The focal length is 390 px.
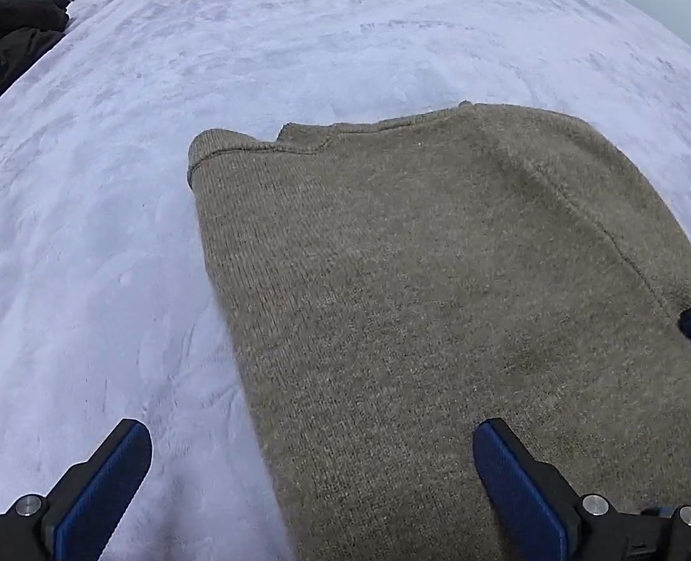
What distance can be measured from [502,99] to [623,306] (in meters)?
0.20

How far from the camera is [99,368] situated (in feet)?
0.48

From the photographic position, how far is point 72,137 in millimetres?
253

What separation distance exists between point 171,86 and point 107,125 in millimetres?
62

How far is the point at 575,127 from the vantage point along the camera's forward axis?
17.7 cm

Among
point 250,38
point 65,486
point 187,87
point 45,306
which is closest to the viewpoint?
point 65,486

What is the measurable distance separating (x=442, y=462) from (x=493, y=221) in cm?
9.4

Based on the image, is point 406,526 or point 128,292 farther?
point 128,292

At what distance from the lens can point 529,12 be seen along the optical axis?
359 millimetres

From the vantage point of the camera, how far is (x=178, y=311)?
162 mm

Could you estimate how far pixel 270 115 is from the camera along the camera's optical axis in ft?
0.80

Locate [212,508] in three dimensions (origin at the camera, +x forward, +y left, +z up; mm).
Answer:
(116, 47, -82)

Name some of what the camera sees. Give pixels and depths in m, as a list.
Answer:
- brown knit sweater [433, 321]: 0.119 m
- lilac bedspread [54, 290]: 0.173 m

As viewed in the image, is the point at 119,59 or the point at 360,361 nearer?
the point at 360,361

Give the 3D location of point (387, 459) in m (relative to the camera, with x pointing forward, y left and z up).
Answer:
(0.096, -0.012, -0.047)

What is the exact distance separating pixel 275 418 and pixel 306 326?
3.0cm

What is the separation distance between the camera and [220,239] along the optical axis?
0.15 m

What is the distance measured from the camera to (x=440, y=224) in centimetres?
14.6
